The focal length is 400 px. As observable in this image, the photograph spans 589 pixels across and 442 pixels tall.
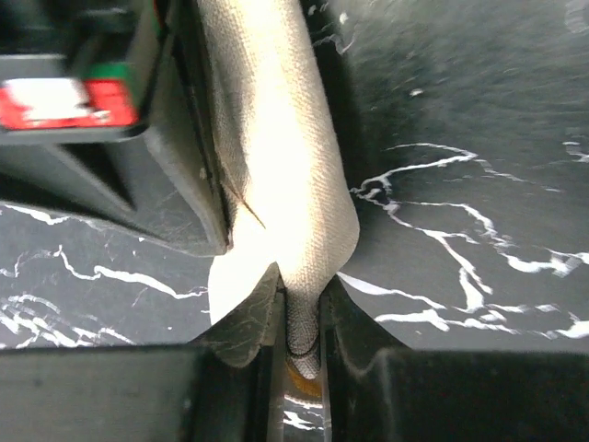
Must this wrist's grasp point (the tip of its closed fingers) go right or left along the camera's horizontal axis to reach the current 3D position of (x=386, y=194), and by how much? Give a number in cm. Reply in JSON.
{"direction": "right", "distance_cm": 2.9}

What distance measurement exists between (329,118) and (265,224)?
0.040 m

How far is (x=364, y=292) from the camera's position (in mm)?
169

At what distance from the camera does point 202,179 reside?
11.0 centimetres

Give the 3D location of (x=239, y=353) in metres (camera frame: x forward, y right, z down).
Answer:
(0.071, -0.010, 0.024)

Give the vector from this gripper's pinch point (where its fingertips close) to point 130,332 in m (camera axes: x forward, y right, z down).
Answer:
(0.099, -0.105, 0.050)

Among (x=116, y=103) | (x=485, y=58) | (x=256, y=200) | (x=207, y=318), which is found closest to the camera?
(x=116, y=103)

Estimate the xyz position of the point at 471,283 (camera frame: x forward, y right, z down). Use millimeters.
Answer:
(149, 68, 24)

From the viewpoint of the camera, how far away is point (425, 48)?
109 millimetres

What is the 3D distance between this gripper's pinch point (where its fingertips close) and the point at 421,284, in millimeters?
48

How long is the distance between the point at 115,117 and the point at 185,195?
42 millimetres

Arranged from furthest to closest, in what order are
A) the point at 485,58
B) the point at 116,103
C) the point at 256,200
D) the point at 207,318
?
the point at 207,318 → the point at 256,200 → the point at 485,58 → the point at 116,103

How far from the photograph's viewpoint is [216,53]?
11.6 cm

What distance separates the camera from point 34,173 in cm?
10.3

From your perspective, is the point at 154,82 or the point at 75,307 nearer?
the point at 154,82

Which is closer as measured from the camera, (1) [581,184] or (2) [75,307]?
(1) [581,184]

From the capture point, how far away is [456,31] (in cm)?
10.4

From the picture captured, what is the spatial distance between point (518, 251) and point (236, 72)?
0.111 metres

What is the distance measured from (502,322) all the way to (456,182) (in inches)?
2.66

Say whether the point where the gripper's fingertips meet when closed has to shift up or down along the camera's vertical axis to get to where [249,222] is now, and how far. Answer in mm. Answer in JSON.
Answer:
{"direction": "up", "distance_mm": 19}

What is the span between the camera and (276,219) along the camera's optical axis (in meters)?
0.125

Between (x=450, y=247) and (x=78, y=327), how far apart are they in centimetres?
24.0

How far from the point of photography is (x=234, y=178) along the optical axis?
0.132 metres

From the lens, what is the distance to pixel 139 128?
0.066 metres

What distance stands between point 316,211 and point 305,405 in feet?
0.538

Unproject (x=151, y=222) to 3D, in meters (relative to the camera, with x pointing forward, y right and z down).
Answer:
(0.125, -0.044, 0.000)
